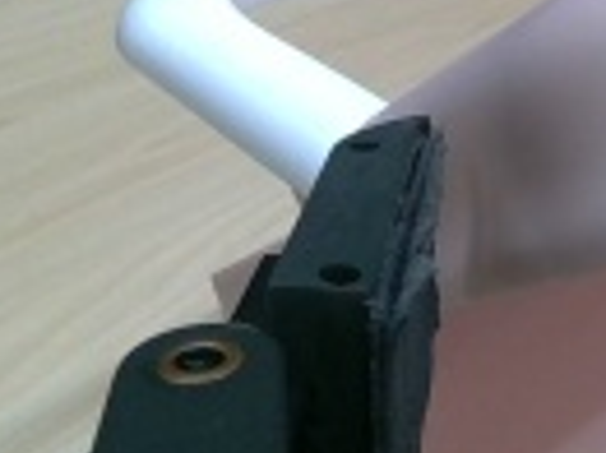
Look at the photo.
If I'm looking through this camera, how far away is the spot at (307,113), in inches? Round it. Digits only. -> 5
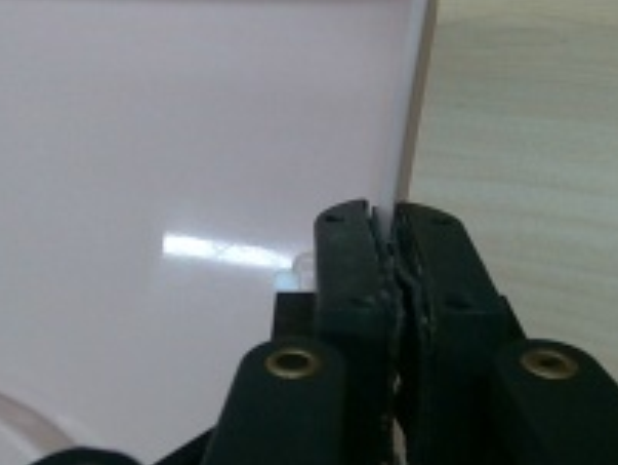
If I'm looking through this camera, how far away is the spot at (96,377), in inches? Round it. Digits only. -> 7
